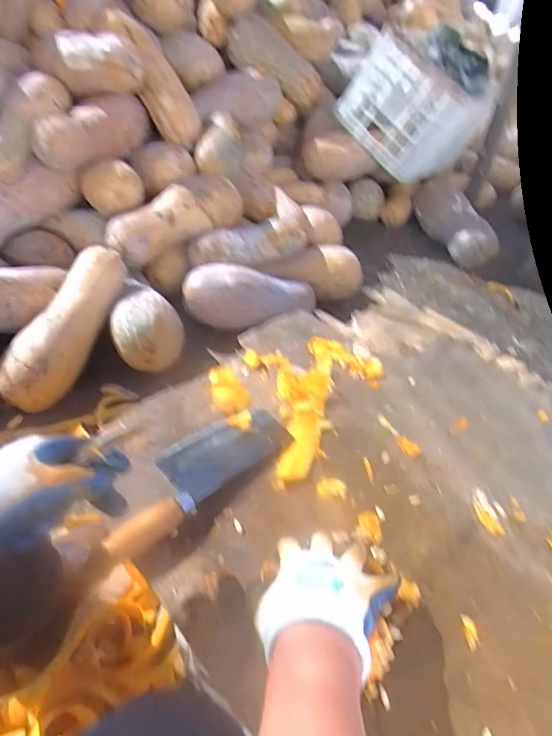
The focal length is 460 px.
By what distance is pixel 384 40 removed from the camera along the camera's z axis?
144.3 centimetres

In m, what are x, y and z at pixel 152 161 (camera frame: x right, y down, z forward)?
(-0.356, -0.592, 1.318)

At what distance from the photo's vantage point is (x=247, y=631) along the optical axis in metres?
0.433

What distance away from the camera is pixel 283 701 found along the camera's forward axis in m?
0.290

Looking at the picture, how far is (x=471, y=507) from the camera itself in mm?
561

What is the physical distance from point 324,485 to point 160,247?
0.844 m

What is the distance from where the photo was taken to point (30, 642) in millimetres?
621

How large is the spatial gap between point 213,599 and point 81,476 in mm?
194

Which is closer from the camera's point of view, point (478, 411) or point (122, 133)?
point (478, 411)

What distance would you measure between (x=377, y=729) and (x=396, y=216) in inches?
66.95

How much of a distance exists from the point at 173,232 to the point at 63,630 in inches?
36.52

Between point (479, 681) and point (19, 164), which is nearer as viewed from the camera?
point (479, 681)

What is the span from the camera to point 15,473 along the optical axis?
1.115 ft

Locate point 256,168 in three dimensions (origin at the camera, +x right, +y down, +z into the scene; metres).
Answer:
(-0.071, -0.711, 1.636)

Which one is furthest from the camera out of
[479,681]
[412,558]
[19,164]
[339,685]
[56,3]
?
[56,3]

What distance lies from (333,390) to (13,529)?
18.36 inches

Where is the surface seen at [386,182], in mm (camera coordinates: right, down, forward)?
(409, -686, 1699)

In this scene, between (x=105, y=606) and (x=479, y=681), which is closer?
(x=479, y=681)

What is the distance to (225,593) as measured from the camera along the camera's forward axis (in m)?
0.461

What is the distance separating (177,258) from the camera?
1.234 meters

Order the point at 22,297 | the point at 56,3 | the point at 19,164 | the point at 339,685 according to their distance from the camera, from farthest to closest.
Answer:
the point at 56,3
the point at 19,164
the point at 22,297
the point at 339,685

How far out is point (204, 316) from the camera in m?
1.194

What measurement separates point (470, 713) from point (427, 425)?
340 millimetres
